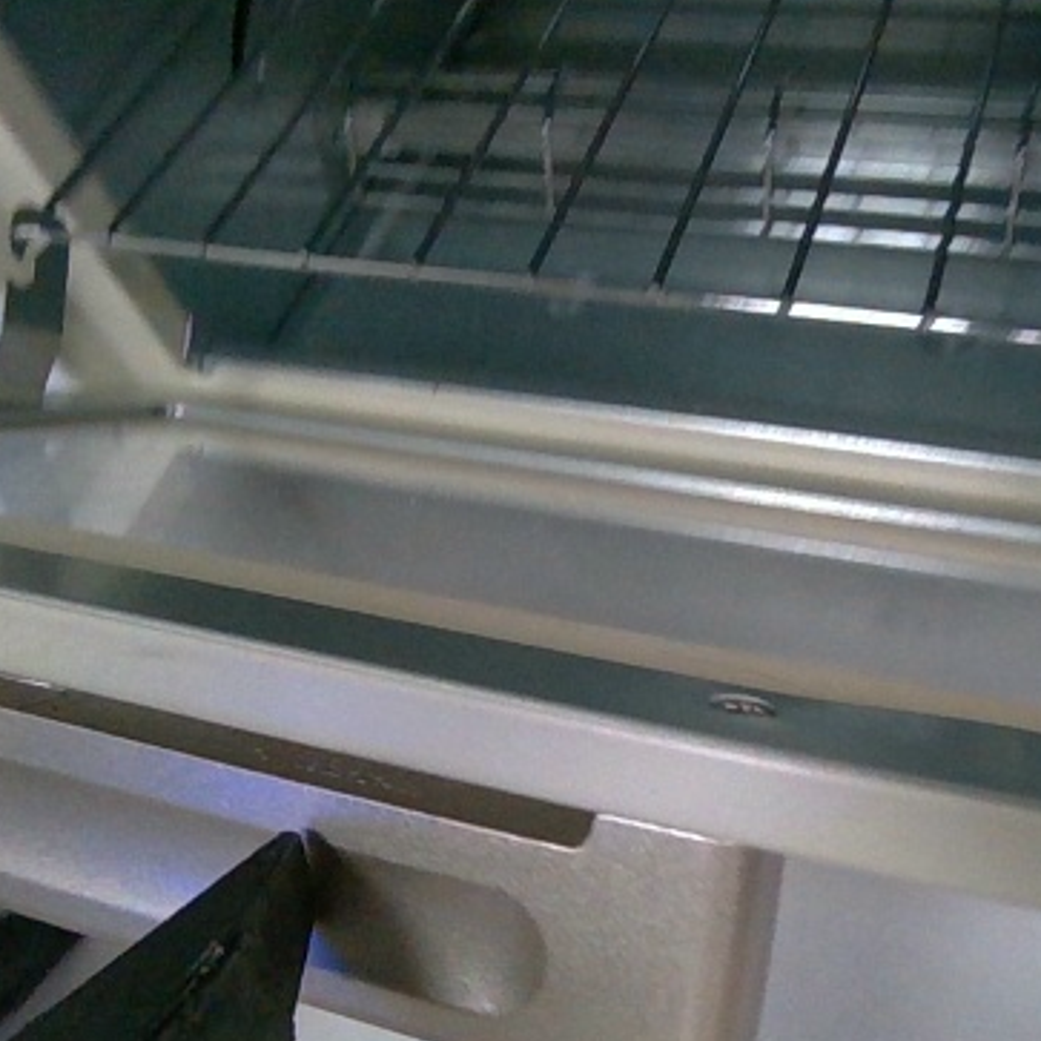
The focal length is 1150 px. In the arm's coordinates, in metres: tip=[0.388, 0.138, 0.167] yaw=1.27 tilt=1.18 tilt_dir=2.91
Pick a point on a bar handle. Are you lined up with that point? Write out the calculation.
Bar handle: at (526, 916)
Going straight down, the gripper lands at: (759, 868)
Error right in the picture ≈ -0.019 m
Error up in the picture ≈ -0.006 m
Picture right, in the arm's axes = (cos(yaw), sin(yaw)) = (cos(1.27), sin(1.27)) = (0.296, 0.955)
Picture up, in the arm's axes = (-sin(yaw), cos(yaw)) = (-0.955, 0.296)
Move = error right × picture right + error up × picture up = -0.019 × (0.296, 0.955) + (-0.006) × (-0.955, 0.296) = (0.000, -0.020) m
Goal = tip + move = (0.388, 0.138) + (0.000, -0.020) = (0.388, 0.118) m
Distance to move = √(0.000² + (-0.020)²) = 0.02000 m
Lined up (within 0.02 m)? 0.02000 ≥ 0.02, so no
